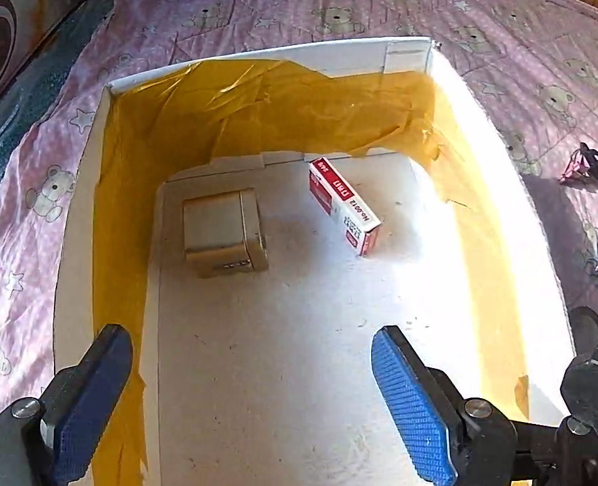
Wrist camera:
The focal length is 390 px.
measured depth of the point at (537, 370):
15.5 centimeters
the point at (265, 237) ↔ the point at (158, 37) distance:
32.2 centimeters
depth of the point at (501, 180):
18.3 centimeters
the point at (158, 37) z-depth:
42.0 centimeters
